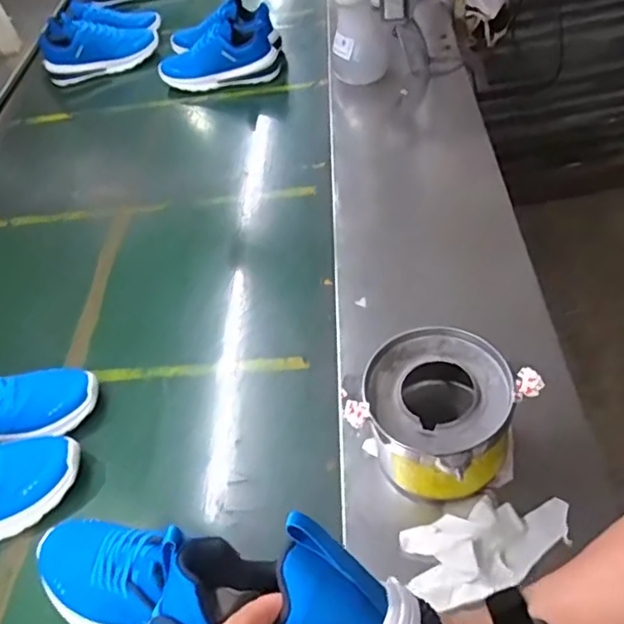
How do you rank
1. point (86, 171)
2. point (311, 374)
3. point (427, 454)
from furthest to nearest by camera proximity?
point (86, 171) → point (311, 374) → point (427, 454)

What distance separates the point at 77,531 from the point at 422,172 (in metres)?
0.981

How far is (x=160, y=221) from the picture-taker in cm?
100.6

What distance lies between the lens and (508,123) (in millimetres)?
1570

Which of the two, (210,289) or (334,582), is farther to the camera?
(210,289)

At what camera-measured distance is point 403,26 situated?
1.055 m

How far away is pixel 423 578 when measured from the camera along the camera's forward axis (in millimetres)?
555

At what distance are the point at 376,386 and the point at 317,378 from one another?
0.216 m

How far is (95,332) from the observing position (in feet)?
3.446

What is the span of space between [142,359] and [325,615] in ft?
2.863

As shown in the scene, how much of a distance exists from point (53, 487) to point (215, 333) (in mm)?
474

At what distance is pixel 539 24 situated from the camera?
1365mm

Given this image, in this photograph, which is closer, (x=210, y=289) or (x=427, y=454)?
(x=427, y=454)

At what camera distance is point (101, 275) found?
1.038 metres

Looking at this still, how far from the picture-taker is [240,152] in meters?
1.275

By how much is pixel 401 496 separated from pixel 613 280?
1.203 m

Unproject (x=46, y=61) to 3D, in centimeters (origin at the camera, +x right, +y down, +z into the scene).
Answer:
(-59.4, -56.1, 130.5)

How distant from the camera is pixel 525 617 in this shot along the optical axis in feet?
1.132

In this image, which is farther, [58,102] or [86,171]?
[58,102]

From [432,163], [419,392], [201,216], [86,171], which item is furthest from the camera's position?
[432,163]

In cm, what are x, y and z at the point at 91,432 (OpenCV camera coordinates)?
(-27.3, 14.9, 74.2)

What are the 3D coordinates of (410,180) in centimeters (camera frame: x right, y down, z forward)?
(22.0, -29.6, 129.6)

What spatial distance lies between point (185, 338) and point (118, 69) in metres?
0.680
